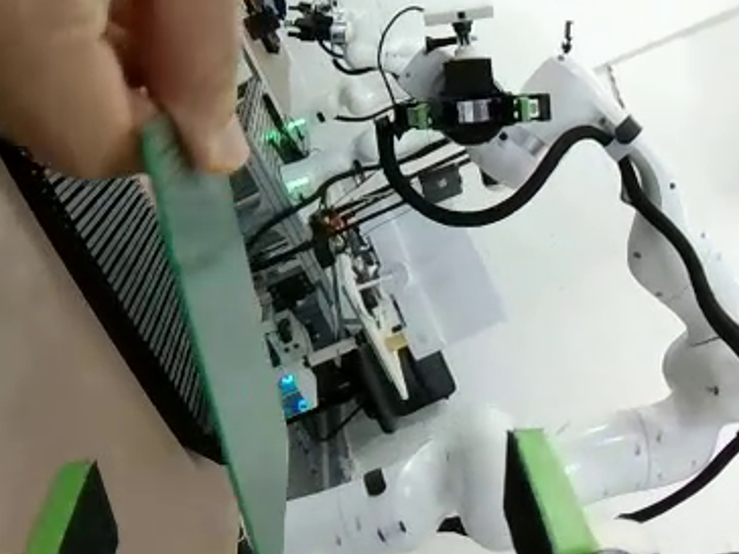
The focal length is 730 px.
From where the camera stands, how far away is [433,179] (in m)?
2.289

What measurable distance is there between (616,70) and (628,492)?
397.8 centimetres

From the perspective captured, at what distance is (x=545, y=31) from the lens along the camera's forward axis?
4209mm

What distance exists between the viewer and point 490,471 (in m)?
0.870

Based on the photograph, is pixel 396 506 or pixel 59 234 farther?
pixel 396 506

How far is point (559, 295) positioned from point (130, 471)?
14.628 ft

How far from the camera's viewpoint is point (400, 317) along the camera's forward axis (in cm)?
272.8

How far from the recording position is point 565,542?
11.2 centimetres

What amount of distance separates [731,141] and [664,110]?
58.5cm

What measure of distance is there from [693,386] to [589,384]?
330.1 centimetres

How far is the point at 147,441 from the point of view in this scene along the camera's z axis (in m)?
0.527

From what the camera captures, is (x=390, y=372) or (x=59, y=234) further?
(x=390, y=372)

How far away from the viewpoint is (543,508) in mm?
125

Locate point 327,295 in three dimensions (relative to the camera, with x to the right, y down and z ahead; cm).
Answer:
(-15.5, 6.9, 274.2)

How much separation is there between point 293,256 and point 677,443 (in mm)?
1791

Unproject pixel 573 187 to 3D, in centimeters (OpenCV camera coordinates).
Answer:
(133.1, -57.6, 462.0)

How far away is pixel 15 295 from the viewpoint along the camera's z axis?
0.426 meters

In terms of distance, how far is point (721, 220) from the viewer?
15.175ft

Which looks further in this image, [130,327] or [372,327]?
[372,327]

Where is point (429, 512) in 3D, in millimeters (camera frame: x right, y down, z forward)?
(80, 299, 900)

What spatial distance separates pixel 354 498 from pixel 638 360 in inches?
136.70

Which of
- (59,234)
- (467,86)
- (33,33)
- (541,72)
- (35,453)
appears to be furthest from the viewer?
(541,72)

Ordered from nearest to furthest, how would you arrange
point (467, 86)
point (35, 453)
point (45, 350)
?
point (35, 453) → point (45, 350) → point (467, 86)
